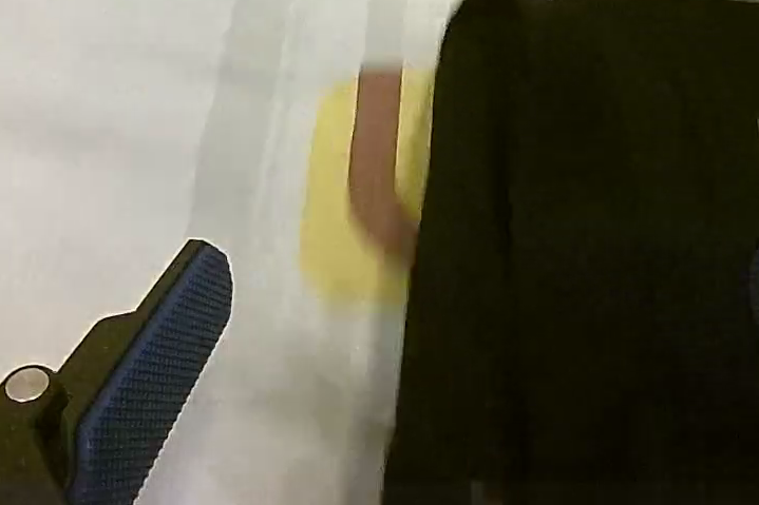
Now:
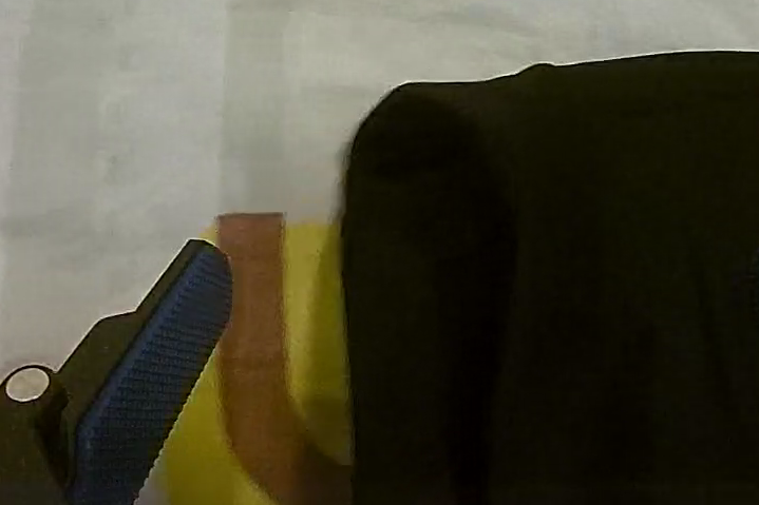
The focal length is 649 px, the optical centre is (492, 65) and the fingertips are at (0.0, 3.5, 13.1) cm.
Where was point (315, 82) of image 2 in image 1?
out of view
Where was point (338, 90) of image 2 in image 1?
[440, 2]
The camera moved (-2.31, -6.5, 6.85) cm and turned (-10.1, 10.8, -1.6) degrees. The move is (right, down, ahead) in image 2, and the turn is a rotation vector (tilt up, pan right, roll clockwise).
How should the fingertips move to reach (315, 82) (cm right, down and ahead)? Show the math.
Same point in image 1: out of view, so can't triangulate
Depth ~ 13.6 cm
Right of the camera = (x - centre x) * depth / focal length = (315 - 492) * 13.6 / 649 = -3.7 cm
Down from the camera = (y - centre y) * depth / focal length = (82 - 65) * 13.6 / 649 = 0.4 cm
Offset = (right, down, depth) - fingertips = (-3.7, 0.4, 13.6) - (0.0, 3.5, 13.1) = (-3.7, -3.1, 0.5) cm
Would the fingertips close on that exact spot? no
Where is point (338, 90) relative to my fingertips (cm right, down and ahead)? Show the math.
Same point in image 1: (440, 2)
Lens distortion: small
Without the rotation = (440, 2) rotated by (10.1, -10.8, 1.6) degrees = (313, -125)
Disparity in y = -125 - 90 = -215 px
Pixels from centre = -125 - 65 = -190 px
Depth = (focal length * move down - pixels from centre * move ahead) / disparity = (649 * (-6.5) - (-190) * 6.85) / (-215) = (-4218.5 - (-1301.5)) / (-215) = -2917 / (-215) = 13.6 cm
Right of the camera = (x - centre x) * depth / focal length = (338 - 492) * 13.6 / 649 = -3.2 cm
Down from the camera = (y - centre y) * depth / focal length = (90 - 65) * 13.6 / 649 = 0.5 cm
Offset = (right, down, depth) - fingertips = (-3.2, 0.5, 13.6) - (0.0, 3.5, 13.1) = (-3.2, -3.0, 0.5) cm
Would the fingertips close on that exact spot? no
